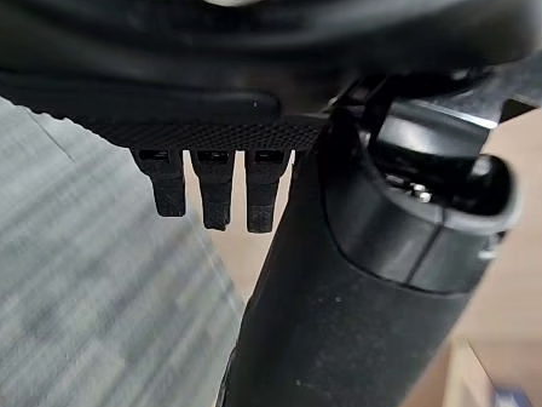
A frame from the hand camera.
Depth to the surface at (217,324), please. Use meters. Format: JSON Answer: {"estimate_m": 0.722}
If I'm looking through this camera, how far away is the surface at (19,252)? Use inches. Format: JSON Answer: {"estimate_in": 20.2}
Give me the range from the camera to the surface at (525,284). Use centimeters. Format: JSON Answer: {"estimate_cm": 41.9}
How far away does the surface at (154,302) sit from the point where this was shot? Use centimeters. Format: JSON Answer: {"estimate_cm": 63.8}
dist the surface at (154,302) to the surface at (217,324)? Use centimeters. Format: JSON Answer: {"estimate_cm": 14.7}
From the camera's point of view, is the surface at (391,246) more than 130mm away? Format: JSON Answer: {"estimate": false}
